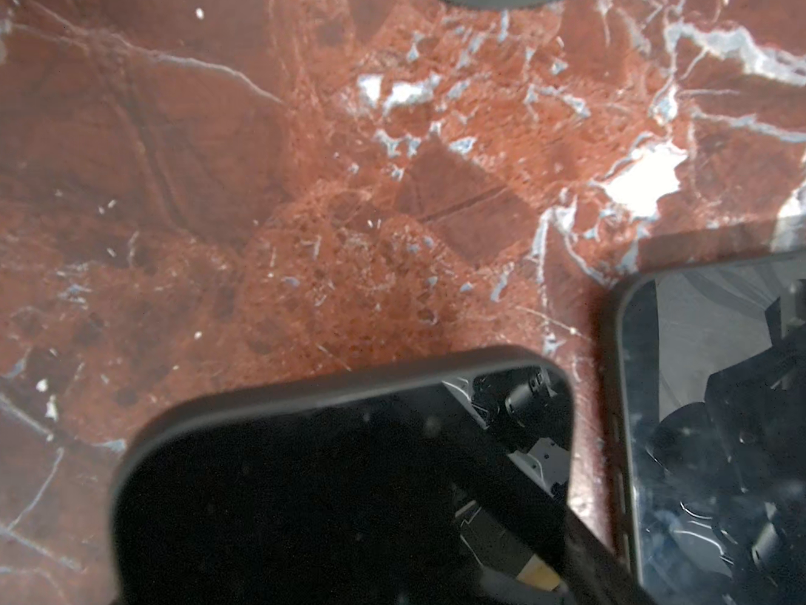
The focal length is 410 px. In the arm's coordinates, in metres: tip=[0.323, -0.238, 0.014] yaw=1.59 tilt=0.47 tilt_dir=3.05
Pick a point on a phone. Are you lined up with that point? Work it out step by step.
Phone: pixel (763, 371)
Going straight down, the gripper lands at: (382, 506)
Gap right in the image ~ 0.091 m
Gap up in the image ~ 0.031 m
Image right, in the arm's axes = (cos(yaw), sin(yaw)) = (cos(1.59), sin(1.59)) = (-0.019, 1.000)
Image up, in the arm's axes = (-sin(yaw), cos(yaw)) = (-1.000, -0.019)
Move = gap right * image right + gap up * image up = 0.091 * (-0.019, 1.000) + 0.031 * (-1.000, -0.019) = (-0.033, 0.090) m
Target = tip + move = (0.323, -0.238) + (-0.033, 0.090) = (0.290, -0.148) m
Distance to move = sqrt((-0.033)**2 + 0.090**2) = 0.096 m
Lined up (within 0.02 m)? 0.096 >= 0.02, so no
